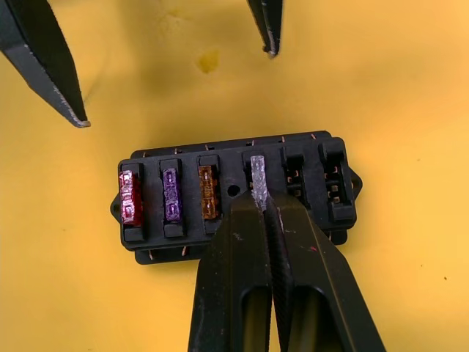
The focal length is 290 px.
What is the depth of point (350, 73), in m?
0.141
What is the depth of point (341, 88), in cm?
13.9
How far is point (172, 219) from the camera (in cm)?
10.2
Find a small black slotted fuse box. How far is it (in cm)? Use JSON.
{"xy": [178, 190], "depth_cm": 10.6}
